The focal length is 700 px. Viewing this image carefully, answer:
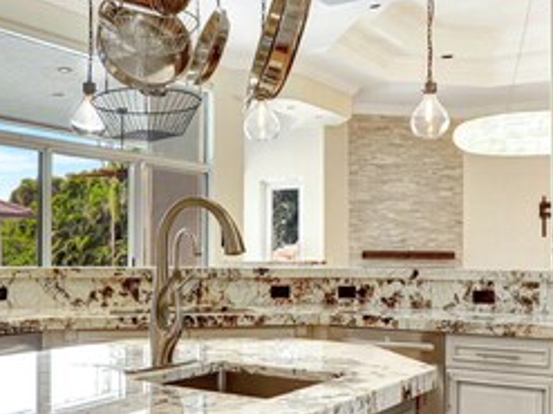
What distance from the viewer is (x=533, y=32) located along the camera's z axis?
21.4ft

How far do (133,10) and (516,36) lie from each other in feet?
18.4

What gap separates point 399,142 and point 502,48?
1.67 metres

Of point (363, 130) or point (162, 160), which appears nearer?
point (162, 160)

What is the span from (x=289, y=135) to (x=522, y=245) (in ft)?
10.2

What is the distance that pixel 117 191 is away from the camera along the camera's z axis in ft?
19.3

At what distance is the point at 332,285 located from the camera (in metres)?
3.95

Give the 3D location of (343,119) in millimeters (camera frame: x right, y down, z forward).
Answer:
(686, -867, 7112)

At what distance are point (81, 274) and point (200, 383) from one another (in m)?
2.32

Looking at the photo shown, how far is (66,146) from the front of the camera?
17.3ft

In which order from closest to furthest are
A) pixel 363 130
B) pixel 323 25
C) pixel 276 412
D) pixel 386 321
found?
pixel 276 412 → pixel 386 321 → pixel 323 25 → pixel 363 130

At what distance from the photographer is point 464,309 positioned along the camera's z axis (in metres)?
3.52

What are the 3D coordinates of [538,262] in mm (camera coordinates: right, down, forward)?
(3146, 685, 8242)

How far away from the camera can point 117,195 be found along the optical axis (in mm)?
5877

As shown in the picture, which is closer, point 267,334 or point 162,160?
point 267,334

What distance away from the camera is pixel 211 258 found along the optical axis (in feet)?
20.1

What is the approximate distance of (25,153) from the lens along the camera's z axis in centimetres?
508

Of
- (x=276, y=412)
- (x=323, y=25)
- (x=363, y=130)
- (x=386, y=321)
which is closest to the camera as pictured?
(x=276, y=412)

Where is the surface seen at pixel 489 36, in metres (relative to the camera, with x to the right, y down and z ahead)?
(2.04, -1.61, 6.76)

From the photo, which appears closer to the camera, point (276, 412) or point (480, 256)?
point (276, 412)

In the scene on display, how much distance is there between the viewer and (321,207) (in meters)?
7.60

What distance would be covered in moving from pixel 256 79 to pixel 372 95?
239 inches

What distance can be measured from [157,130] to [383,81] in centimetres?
330
